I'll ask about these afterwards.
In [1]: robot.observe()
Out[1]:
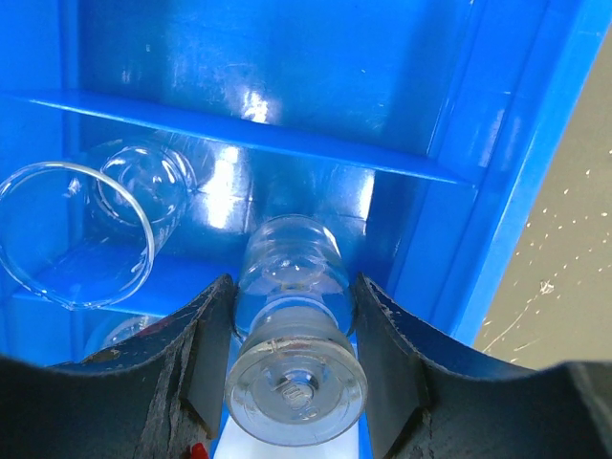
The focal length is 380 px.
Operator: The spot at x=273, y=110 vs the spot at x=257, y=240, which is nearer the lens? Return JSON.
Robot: {"answer": "spot at x=257, y=240"}
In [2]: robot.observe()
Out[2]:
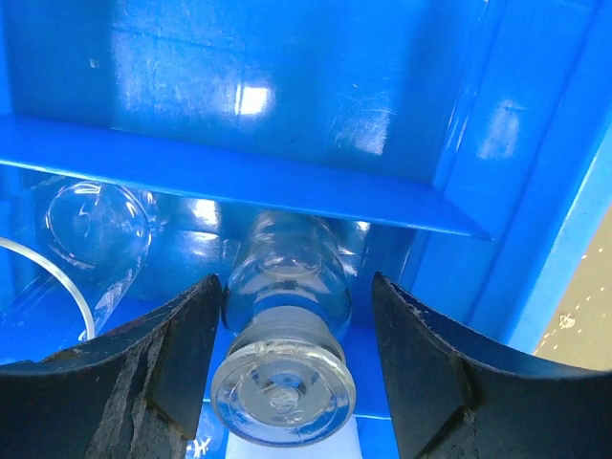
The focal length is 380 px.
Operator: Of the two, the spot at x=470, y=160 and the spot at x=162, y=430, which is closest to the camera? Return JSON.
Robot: {"answer": "spot at x=162, y=430"}
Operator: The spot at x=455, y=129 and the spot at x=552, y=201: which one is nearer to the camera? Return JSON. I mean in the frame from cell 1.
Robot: {"answer": "spot at x=455, y=129"}
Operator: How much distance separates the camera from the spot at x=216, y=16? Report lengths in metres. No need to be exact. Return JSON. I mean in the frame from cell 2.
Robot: {"answer_m": 0.14}
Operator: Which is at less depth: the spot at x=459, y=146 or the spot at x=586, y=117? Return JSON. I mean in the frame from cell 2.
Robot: {"answer": "spot at x=586, y=117"}
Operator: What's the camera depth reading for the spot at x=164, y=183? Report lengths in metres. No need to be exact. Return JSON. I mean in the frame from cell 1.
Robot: {"answer_m": 0.20}
